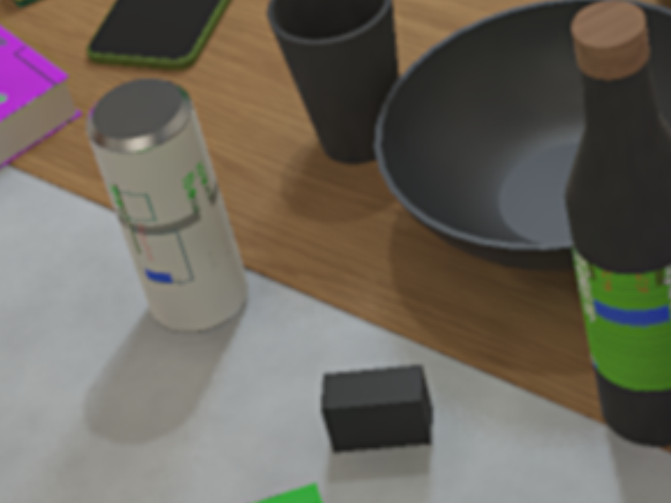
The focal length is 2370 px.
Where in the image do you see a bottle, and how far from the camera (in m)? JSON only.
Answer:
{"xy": [639, 243], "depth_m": 1.019}

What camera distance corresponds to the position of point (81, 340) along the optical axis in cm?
124.2

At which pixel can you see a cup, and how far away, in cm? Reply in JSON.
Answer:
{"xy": [347, 65], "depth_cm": 123.9}

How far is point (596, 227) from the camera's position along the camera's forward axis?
3.352 ft

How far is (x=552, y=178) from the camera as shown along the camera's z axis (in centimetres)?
125.2

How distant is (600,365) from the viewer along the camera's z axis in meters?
1.093

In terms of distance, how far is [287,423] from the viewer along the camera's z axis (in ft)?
3.841
